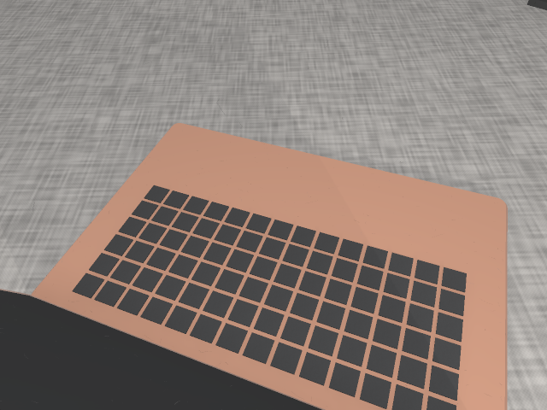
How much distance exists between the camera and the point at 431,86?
1.554 ft

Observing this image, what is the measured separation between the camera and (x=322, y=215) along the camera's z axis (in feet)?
1.10

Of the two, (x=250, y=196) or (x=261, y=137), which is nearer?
(x=250, y=196)

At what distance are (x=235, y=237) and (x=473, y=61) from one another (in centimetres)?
39.5

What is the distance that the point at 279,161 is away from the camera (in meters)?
0.38

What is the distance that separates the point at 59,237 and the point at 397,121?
1.126 ft

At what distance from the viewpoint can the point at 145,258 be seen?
1.014 feet

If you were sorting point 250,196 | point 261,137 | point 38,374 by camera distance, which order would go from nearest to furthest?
point 38,374
point 250,196
point 261,137

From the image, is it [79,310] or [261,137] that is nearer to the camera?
[79,310]

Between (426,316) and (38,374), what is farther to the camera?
(426,316)

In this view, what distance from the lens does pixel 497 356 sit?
0.847 feet

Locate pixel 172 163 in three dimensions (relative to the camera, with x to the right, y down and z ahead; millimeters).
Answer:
(-94, -38, 378)

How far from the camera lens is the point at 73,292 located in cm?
29.2

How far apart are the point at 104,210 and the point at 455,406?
292 mm

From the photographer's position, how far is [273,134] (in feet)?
1.38

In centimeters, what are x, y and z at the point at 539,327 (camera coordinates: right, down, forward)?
(18.5, 8.5, 28.3)

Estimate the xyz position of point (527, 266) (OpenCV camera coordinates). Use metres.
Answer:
(0.196, 0.048, 0.314)

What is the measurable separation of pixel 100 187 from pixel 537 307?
1.215ft

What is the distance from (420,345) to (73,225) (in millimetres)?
287

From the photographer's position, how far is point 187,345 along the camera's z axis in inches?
10.46

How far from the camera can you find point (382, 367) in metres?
0.25

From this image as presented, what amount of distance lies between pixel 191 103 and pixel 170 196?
0.15 meters

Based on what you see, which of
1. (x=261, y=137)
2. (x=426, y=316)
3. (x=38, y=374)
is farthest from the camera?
(x=261, y=137)
